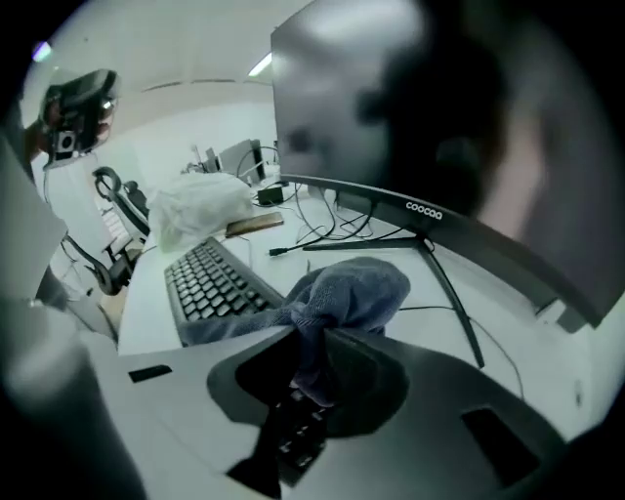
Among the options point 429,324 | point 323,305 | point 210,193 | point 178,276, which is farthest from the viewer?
point 210,193

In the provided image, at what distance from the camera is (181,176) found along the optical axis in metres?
0.321

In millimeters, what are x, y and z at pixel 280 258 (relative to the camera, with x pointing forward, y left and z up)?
(269, 57, -13)

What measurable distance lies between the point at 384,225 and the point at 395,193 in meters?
0.169

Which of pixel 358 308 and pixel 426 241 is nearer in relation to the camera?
pixel 358 308

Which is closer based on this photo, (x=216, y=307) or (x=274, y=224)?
(x=216, y=307)

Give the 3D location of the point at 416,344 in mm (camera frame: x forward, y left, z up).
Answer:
(129, -117, -104)

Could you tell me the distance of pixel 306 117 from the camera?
0.652 ft

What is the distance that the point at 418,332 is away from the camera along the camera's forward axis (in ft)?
0.453

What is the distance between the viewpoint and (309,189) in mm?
461

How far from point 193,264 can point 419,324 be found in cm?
37.3

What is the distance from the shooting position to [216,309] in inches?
6.51

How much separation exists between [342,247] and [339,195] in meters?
0.190

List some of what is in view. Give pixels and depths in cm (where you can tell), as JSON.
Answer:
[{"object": "cloth", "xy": [344, 287]}, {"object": "keyboard", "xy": [209, 279], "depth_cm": 20.4}]

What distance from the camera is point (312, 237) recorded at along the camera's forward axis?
1.021ft

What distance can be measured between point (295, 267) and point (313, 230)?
0.377ft

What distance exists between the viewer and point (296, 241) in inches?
12.04

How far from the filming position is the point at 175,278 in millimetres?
213
